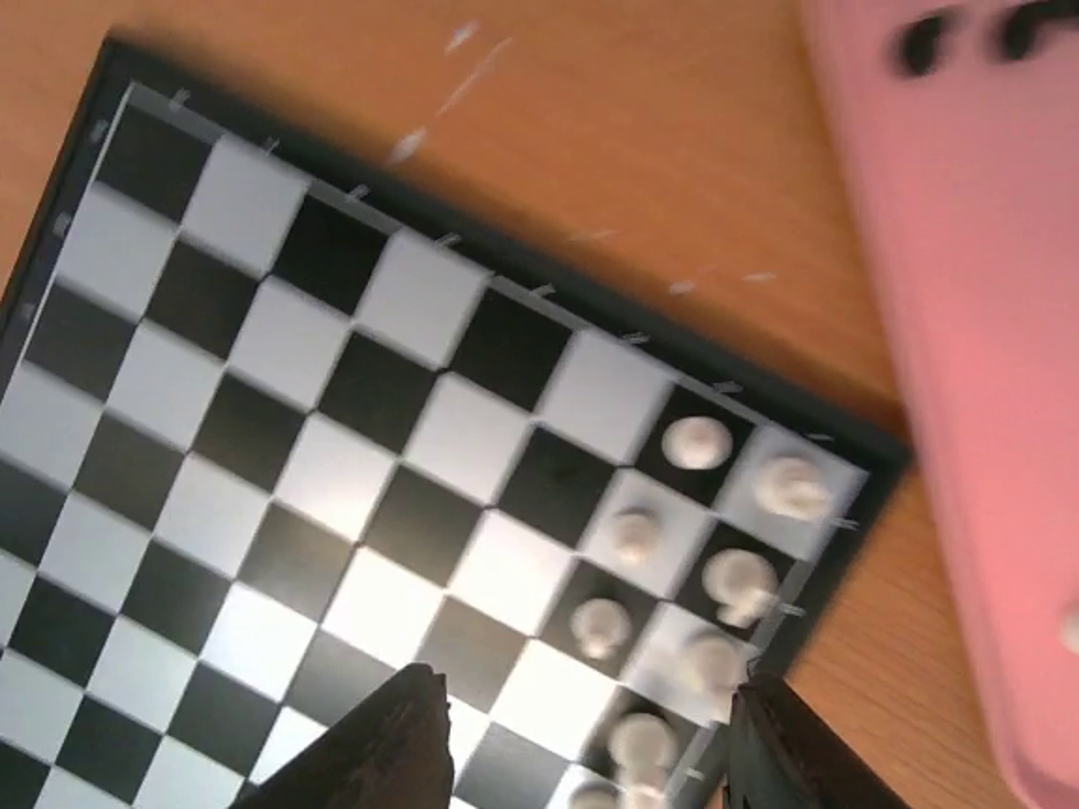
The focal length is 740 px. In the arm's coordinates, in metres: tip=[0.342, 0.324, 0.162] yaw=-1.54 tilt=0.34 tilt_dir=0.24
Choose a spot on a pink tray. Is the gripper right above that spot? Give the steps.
Pink tray: pixel (1021, 188)
Going straight down, the gripper lands at: (633, 507)
Gap right in the picture ≈ 0.118 m
Gap up in the picture ≈ 0.098 m
Picture right, in the arm's axes = (cos(yaw), sin(yaw)) = (cos(-1.54), sin(-1.54)) = (0.031, -1.000)
Picture up, in the arm's axes = (-sin(yaw), cos(yaw)) = (1.000, 0.031)
Move = gap right · picture right + gap up · picture up = 0.118 · (0.031, -1.000) + 0.098 · (1.000, 0.031) = (0.102, -0.115) m
Goal = tip + move = (0.342, 0.324) + (0.102, -0.115) = (0.444, 0.209) m
Length of the move = √(0.102² + (-0.115)²) = 0.154 m
Lined up (within 0.02 m)? 0.154 ≥ 0.02, so no
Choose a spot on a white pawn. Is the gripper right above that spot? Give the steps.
White pawn: pixel (790, 488)
Going straight down, the gripper lands at: (633, 507)
Gap right in the picture ≈ 0.048 m
Gap up in the picture ≈ 0.007 m
Picture right, in the arm's axes = (cos(yaw), sin(yaw)) = (cos(-1.54), sin(-1.54)) = (0.031, -1.000)
Picture up, in the arm's axes = (-sin(yaw), cos(yaw)) = (1.000, 0.031)
Move = gap right · picture right + gap up · picture up = 0.048 · (0.031, -1.000) + 0.007 · (1.000, 0.031) = (0.008, -0.048) m
Goal = tip + move = (0.342, 0.324) + (0.008, -0.048) = (0.350, 0.276) m
Length of the move = √(0.008² + (-0.048)²) = 0.049 m
Lined up (within 0.02 m)? 0.049 ≥ 0.02, so no
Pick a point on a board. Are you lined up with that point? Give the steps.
Board: pixel (323, 440)
Going straight down, the gripper lands at: (633, 507)
Gap right in the picture ≈ -0.099 m
Gap up in the picture ≈ 0.020 m
Picture right, in the arm's axes = (cos(yaw), sin(yaw)) = (cos(-1.54), sin(-1.54)) = (0.031, -1.000)
Picture up, in the arm's axes = (-sin(yaw), cos(yaw)) = (1.000, 0.031)
Move = gap right · picture right + gap up · picture up = -0.099 · (0.031, -1.000) + 0.020 · (1.000, 0.031) = (0.017, 0.100) m
Goal = tip + move = (0.342, 0.324) + (0.017, 0.100) = (0.359, 0.424) m
Length of the move = √(0.017² + 0.100²) = 0.101 m
Lined up (within 0.02 m)? 0.101 ≥ 0.02, so no
